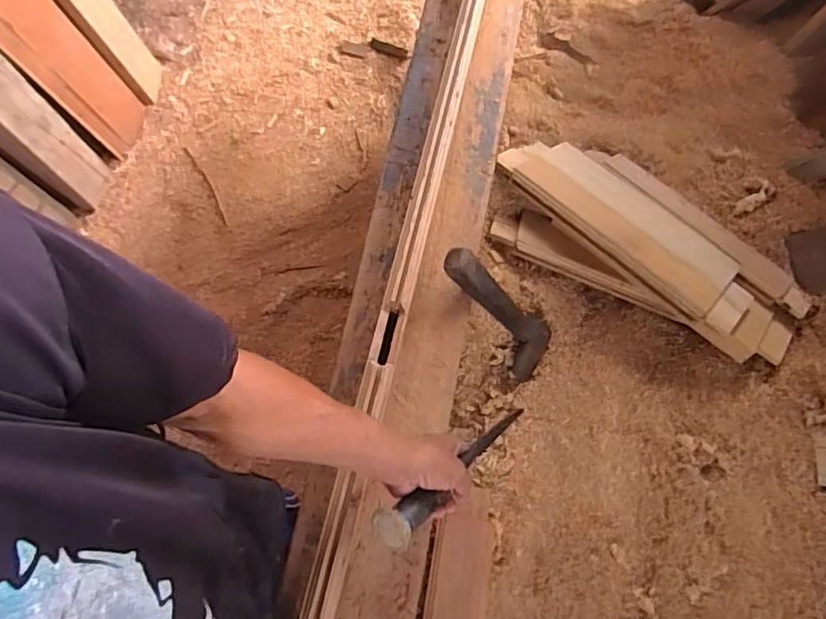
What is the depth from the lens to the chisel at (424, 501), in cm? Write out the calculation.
Opposite edges: (383, 543), (518, 409)
Real size across the view ≈ 23.3 cm
Size in the image = √((518 − 383)² + (543 − 409)²) = 190 px
Focal length ≈ 550 px
Distance from the camera = focal length × real size / size in the image = 550 × 23.3 / 190 = 67.4 cm
